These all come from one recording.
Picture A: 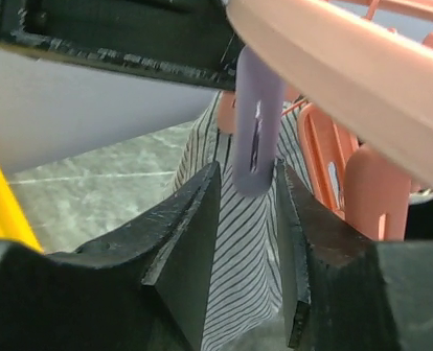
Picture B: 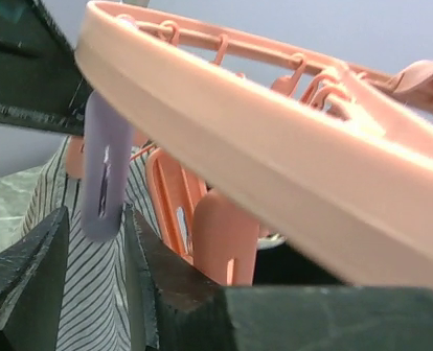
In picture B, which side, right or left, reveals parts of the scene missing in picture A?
Right.

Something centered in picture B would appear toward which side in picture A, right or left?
Right.

